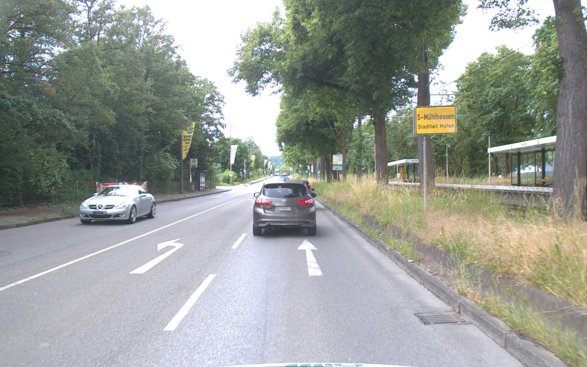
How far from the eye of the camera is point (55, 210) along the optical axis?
2187 centimetres

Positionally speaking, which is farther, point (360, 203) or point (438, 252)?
point (360, 203)

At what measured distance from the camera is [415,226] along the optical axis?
1016 cm

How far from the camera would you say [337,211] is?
857 inches

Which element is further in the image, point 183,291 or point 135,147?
point 135,147

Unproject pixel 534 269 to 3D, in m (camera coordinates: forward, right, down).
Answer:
(5.21, 2.49, 0.90)

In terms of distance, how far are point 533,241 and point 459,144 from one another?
178ft

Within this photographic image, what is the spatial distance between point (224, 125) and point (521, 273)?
5618cm

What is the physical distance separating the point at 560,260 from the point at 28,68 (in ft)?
71.1

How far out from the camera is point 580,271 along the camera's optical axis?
449cm

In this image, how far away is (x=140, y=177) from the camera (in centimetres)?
3974

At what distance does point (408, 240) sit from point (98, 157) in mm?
26072

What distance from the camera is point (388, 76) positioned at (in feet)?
63.5

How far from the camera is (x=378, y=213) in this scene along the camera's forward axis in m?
14.1

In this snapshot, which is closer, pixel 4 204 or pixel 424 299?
pixel 424 299

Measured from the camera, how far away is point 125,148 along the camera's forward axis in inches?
1348

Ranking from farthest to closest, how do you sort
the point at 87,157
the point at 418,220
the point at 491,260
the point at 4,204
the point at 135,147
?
the point at 135,147
the point at 87,157
the point at 4,204
the point at 418,220
the point at 491,260

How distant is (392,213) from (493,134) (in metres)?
33.9

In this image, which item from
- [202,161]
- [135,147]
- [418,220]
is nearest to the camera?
[418,220]

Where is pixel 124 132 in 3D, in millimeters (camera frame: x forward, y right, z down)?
(32769, -11505, -3025)

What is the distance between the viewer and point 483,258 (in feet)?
21.2

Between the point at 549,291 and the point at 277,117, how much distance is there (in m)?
46.2

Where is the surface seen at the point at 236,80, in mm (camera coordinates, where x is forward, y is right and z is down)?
(23027, -2876, -4440)
